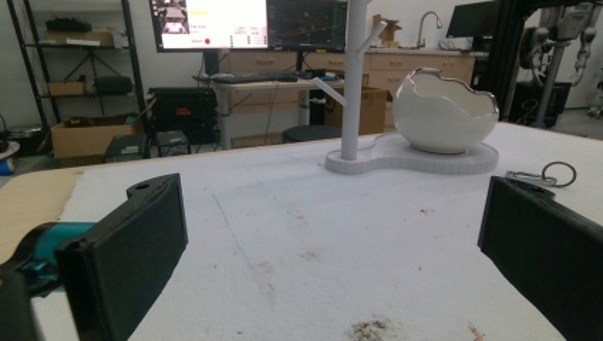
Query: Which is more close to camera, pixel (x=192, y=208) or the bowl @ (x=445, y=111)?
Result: pixel (x=192, y=208)
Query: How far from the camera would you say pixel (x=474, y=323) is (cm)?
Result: 17.0
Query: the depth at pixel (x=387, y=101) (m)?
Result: 2.463
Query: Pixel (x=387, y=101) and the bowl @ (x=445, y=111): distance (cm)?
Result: 220.7
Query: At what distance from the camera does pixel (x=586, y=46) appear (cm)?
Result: 329.9
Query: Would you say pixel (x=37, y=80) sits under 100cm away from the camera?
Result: No
